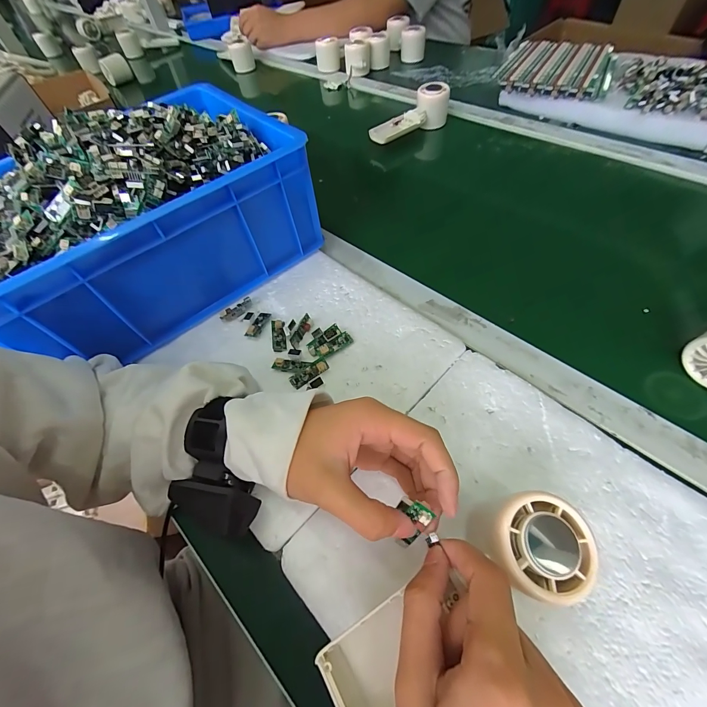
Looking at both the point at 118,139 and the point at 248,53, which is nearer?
the point at 118,139

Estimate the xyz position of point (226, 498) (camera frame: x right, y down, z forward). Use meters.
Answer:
(-0.087, 0.100, 0.228)

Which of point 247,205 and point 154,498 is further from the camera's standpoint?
point 247,205

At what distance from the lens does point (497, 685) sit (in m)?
0.127

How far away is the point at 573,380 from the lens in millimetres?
310

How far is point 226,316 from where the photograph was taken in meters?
0.369

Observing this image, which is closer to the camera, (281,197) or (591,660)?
(591,660)

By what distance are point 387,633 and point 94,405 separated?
25.3 cm

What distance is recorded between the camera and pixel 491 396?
296 mm

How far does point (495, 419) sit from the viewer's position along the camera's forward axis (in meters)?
0.286

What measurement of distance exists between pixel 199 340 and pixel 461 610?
0.330 m

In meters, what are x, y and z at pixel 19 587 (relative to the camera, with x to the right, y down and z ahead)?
(-0.177, 0.124, 0.175)

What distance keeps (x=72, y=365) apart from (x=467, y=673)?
1.048 feet

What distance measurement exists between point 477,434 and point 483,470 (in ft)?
0.099

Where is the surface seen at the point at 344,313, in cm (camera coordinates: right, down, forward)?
(-1.0, -4.4, 36.5)

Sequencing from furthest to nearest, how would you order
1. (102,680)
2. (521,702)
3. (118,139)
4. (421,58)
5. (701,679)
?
1. (421,58)
2. (118,139)
3. (102,680)
4. (701,679)
5. (521,702)

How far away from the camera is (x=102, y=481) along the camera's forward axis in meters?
0.268

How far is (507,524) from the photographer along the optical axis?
0.627 ft

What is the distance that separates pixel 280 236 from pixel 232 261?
6.2 cm

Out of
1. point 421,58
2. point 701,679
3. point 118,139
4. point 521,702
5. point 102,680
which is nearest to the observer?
point 521,702

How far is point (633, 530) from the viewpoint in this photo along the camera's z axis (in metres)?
0.236

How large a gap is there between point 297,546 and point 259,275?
0.949 ft

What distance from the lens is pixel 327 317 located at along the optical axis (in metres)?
0.365
